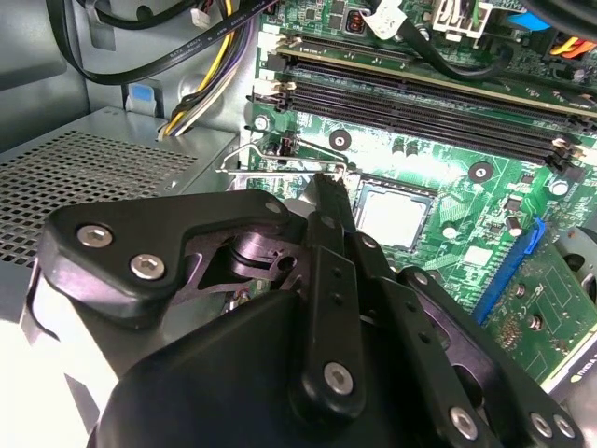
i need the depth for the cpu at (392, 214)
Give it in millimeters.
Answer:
approximately 209 mm
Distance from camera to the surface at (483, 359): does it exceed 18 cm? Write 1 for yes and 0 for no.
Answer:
0
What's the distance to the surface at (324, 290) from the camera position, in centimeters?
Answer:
approximately 8.4 cm
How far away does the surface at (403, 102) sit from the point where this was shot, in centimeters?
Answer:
approximately 17.6 cm
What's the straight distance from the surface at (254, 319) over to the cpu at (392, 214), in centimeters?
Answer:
approximately 14.9 cm
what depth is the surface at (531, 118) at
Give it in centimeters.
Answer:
approximately 16.9 cm
